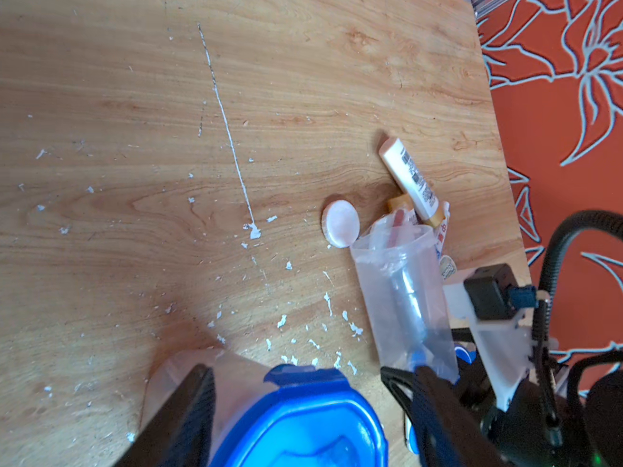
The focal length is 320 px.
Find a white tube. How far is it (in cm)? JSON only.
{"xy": [394, 155], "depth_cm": 37.6}
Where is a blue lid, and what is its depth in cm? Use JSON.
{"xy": [306, 444], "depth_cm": 11.7}
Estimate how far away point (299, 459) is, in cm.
11.4
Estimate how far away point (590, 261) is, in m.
0.60
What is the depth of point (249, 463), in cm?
10.3
